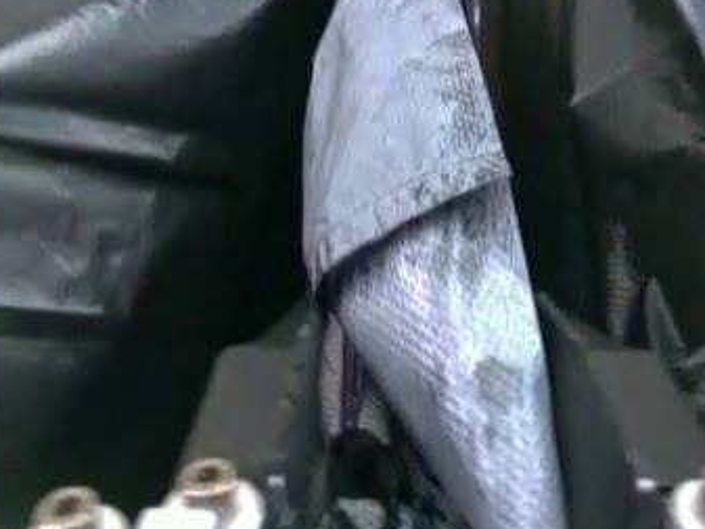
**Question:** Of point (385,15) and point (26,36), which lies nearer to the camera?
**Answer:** Looks like point (385,15).

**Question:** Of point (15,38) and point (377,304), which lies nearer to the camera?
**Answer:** Looks like point (377,304).

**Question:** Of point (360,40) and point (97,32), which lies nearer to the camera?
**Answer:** Looks like point (360,40).

